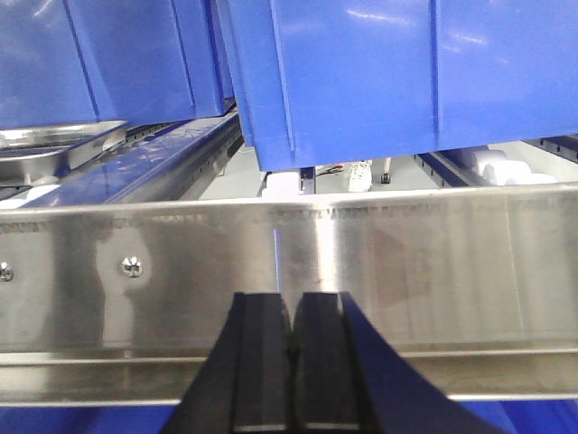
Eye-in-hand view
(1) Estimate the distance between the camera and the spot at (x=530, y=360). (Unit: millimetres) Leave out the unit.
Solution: 212
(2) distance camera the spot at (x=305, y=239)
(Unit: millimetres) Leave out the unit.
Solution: 211
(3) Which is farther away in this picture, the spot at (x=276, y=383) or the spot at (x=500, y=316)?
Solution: spot at (x=500, y=316)
